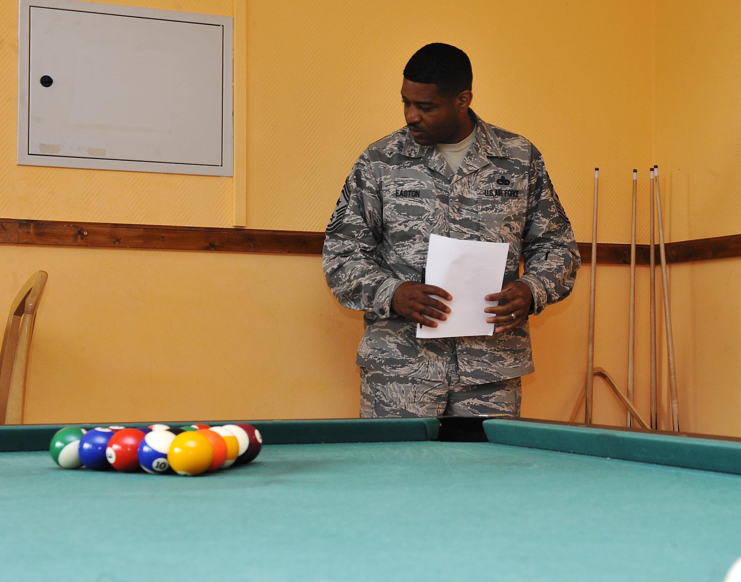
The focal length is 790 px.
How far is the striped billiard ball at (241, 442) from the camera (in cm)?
128.1
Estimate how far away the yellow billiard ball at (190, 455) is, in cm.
115.7
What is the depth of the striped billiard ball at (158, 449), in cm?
117.9
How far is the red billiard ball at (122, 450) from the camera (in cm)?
120.4
